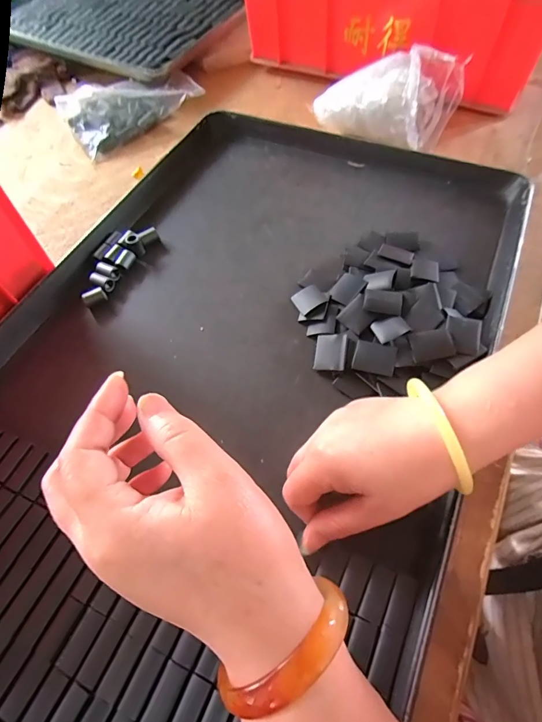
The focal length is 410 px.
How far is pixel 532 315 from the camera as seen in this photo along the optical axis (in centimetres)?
38.5

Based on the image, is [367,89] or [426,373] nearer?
[426,373]

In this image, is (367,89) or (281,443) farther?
(367,89)

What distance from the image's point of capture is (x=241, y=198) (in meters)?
0.47

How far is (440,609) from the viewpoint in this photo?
0.27 metres

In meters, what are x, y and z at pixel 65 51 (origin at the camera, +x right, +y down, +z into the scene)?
(-0.305, -0.460, 0.603)

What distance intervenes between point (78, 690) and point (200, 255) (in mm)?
351

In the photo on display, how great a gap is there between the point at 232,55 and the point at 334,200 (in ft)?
1.16

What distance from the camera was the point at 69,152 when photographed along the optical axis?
0.53 m

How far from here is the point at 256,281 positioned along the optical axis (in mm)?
397

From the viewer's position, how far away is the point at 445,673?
250mm

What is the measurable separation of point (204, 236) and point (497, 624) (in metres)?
0.44

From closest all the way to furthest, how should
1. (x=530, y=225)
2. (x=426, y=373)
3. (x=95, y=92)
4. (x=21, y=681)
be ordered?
1. (x=21, y=681)
2. (x=426, y=373)
3. (x=530, y=225)
4. (x=95, y=92)

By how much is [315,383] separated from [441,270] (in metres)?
0.17

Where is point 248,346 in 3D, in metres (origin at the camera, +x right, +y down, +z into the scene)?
(-0.020, -0.013, 0.358)

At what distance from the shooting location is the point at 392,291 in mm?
350

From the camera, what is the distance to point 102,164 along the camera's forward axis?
1.685 ft

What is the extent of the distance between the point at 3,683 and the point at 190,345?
0.25m

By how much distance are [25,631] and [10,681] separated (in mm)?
24

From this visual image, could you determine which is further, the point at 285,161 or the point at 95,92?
the point at 95,92

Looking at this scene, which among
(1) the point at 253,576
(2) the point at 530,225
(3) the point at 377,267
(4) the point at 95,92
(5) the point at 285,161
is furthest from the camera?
(4) the point at 95,92

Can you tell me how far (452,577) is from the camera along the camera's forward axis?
0.908ft

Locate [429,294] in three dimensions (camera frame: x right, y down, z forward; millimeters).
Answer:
(138, -57, 352)
